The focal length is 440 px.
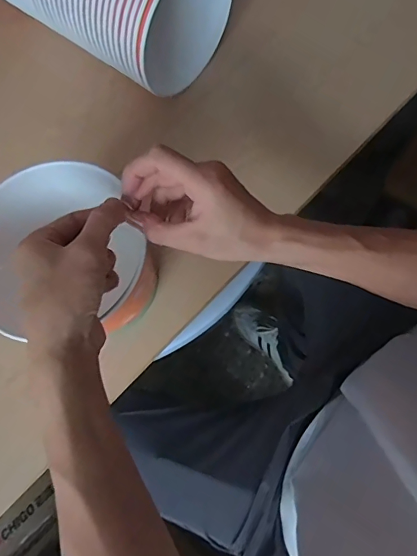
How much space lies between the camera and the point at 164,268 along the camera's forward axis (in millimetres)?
506

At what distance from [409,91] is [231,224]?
1.202 ft

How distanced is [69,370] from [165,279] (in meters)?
0.220

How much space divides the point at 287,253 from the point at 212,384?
789 mm

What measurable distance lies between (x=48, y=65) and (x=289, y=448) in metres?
0.648

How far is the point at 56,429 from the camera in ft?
0.944

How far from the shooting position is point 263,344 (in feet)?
3.441

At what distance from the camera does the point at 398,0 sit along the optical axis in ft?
1.932

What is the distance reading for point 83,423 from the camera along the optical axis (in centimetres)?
29.6

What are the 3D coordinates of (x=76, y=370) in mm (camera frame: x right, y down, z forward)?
(-87, 62, 304)

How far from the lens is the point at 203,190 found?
0.345 meters

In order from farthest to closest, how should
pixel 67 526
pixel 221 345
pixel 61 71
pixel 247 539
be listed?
pixel 221 345 → pixel 61 71 → pixel 247 539 → pixel 67 526

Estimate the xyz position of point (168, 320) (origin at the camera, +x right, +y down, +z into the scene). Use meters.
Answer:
(-0.043, 0.047, 0.500)

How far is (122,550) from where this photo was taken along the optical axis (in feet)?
0.902

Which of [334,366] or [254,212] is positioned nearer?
[254,212]

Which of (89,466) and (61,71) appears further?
(61,71)

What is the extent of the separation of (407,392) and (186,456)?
312 millimetres

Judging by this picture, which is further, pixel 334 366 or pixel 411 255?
pixel 334 366

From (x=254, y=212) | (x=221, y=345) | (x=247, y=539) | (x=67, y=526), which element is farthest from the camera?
(x=221, y=345)

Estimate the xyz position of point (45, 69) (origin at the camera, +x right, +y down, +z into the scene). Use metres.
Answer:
(-0.246, -0.320, 0.685)

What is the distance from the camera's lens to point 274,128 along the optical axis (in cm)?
56.4

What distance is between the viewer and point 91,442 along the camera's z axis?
0.297 m

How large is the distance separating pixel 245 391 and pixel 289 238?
31.34 inches
